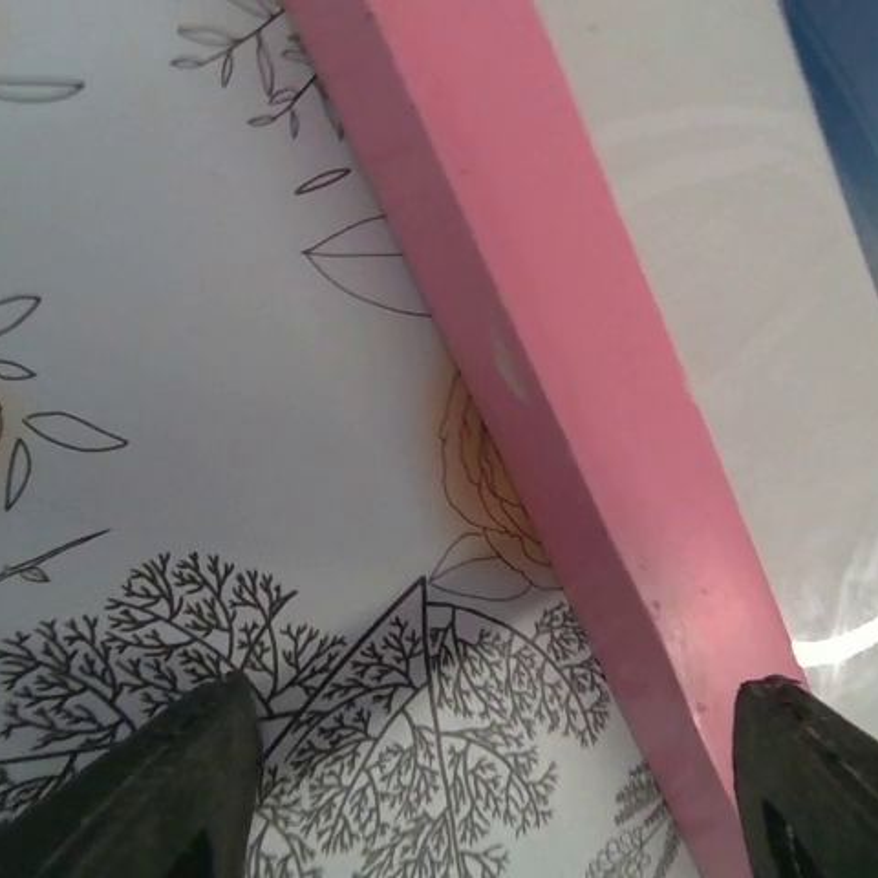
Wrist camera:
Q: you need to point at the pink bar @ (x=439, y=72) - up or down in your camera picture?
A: up
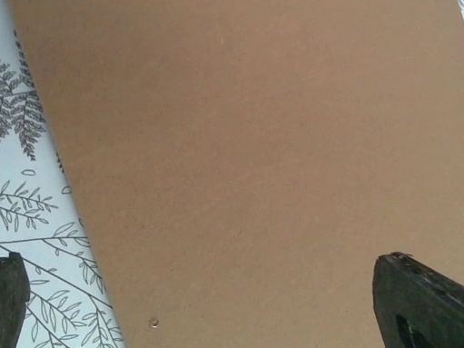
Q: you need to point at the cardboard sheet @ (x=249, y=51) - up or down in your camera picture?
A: up
